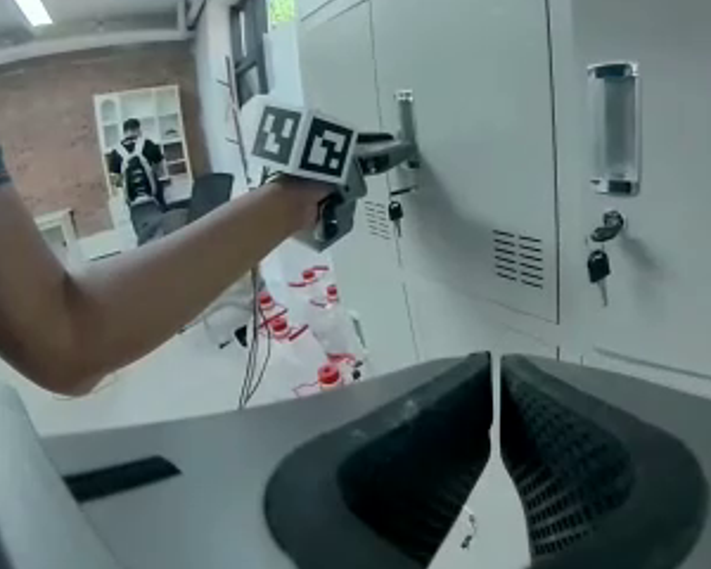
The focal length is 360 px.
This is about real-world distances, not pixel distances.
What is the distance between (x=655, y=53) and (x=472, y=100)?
203 mm

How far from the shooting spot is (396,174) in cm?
51.3

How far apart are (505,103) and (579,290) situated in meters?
0.208

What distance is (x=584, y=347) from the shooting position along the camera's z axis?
1.119ft

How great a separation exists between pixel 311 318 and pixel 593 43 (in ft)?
5.073

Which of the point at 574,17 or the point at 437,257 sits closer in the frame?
the point at 574,17

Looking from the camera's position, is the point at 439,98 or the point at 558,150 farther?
the point at 439,98

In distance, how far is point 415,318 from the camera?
64.0 cm

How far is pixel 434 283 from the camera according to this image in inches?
21.27

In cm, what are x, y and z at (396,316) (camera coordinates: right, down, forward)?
(7.6, 6.1, 70.5)

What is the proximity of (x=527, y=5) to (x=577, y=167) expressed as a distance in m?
0.163

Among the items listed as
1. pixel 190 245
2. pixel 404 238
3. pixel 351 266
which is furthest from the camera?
pixel 351 266

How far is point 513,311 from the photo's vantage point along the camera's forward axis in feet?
1.372

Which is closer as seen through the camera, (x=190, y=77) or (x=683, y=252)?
(x=683, y=252)

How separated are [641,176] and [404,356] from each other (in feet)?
1.953

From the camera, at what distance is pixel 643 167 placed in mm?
207

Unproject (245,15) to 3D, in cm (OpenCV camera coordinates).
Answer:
(-135.5, -260.8, 319.9)

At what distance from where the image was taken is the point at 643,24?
156 mm

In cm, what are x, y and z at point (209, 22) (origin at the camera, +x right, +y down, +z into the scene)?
(-180.1, -261.6, 336.4)

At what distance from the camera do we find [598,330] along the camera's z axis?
31.5 cm

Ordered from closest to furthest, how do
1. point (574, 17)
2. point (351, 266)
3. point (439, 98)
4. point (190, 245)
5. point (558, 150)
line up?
point (574, 17) → point (558, 150) → point (190, 245) → point (439, 98) → point (351, 266)

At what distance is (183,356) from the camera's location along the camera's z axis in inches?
99.71

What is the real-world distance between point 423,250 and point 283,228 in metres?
0.230
